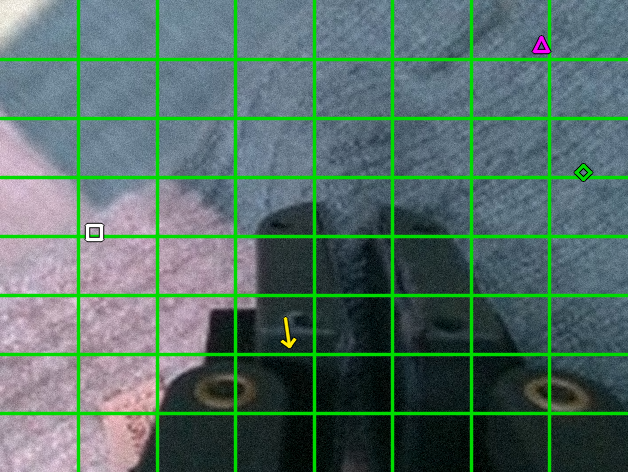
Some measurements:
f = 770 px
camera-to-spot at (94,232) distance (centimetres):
16.2
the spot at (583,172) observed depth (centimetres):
15.5
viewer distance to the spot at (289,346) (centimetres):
7.7
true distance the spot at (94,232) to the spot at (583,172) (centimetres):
10.1
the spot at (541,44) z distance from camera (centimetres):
16.6
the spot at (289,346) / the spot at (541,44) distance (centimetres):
11.5
